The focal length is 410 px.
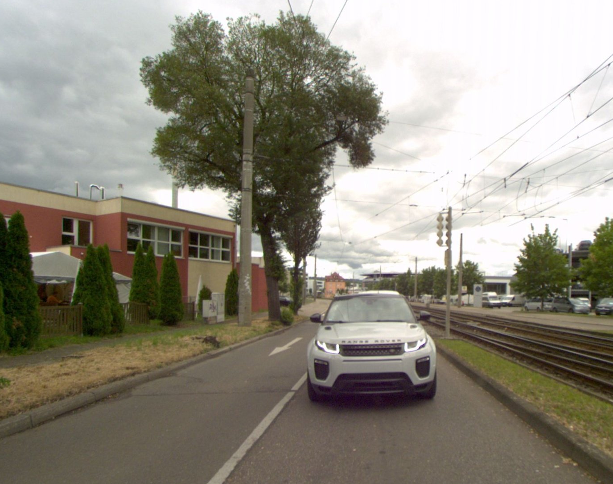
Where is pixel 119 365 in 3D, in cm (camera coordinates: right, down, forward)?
(-397, 274, 929)

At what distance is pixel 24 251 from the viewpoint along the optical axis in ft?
38.7

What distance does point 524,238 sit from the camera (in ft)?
141

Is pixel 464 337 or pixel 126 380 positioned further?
pixel 464 337

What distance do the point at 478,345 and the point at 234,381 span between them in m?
8.68

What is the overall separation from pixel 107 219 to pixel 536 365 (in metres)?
24.7

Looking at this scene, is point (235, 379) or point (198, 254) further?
point (198, 254)

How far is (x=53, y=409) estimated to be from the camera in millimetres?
6186

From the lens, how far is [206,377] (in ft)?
29.2

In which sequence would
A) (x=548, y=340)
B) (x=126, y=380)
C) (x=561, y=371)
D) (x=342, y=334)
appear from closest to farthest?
(x=342, y=334) → (x=126, y=380) → (x=561, y=371) → (x=548, y=340)

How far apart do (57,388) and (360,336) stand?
5.06 metres

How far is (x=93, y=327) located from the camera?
14.0 m

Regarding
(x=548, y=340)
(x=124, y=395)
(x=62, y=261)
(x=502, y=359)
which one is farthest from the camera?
(x=62, y=261)

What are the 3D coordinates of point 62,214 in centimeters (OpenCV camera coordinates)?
(-1326, -128, 2557)

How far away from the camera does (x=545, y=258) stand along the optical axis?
1618 inches

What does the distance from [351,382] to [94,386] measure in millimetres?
4840

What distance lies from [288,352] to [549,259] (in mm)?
39113

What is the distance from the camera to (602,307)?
1360 inches

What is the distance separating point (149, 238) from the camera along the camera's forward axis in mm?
27090

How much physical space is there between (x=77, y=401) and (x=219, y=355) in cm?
515

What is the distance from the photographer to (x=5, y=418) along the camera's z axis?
5652 millimetres

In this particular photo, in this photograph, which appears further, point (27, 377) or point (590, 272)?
point (590, 272)

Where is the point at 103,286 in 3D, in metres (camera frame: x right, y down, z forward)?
(-6.56, 1.58, 14.66)
